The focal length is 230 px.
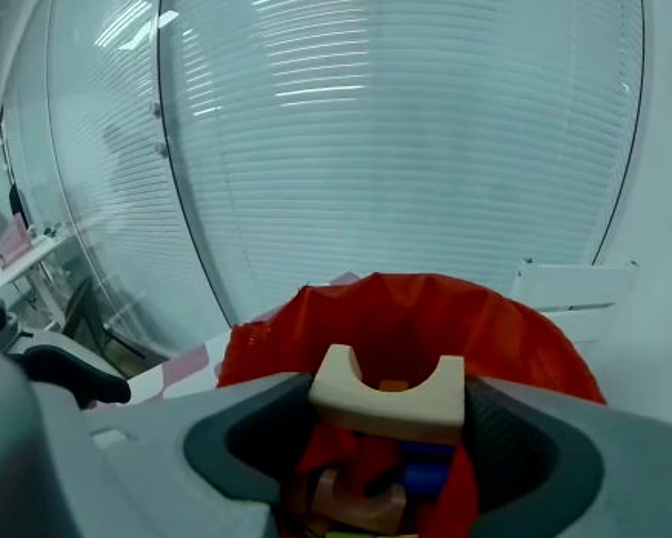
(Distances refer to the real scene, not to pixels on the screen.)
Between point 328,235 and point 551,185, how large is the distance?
508mm

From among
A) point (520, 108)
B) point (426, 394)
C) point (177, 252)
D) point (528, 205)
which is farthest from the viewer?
point (177, 252)

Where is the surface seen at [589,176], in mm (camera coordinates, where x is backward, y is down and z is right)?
(-275, -196, 501)

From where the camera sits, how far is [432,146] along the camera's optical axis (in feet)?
1.25

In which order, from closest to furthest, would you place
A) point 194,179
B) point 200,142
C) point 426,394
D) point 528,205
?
point 426,394 → point 528,205 → point 200,142 → point 194,179

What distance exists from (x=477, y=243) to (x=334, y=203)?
332 millimetres

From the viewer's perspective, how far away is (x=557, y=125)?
0.869 ft

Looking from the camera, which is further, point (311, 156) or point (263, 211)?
point (263, 211)

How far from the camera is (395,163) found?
42.3 centimetres

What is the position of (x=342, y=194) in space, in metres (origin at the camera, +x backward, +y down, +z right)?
(-0.492, -0.161, 0.010)

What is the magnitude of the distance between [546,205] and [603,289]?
26.2 cm

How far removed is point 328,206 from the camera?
51.8 centimetres

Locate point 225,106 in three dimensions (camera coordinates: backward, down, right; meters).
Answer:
(-0.463, -0.362, -0.269)

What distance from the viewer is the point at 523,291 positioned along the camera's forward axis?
36.5cm

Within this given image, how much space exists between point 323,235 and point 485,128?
0.42 meters

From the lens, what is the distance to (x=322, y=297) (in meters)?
0.15

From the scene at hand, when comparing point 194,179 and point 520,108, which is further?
point 194,179

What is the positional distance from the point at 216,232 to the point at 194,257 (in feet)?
0.39

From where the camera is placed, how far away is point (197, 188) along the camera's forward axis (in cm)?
60.4

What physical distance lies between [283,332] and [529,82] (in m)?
0.54

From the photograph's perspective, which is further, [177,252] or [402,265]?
[177,252]

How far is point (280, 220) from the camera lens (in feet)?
1.90

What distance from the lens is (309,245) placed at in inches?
23.18
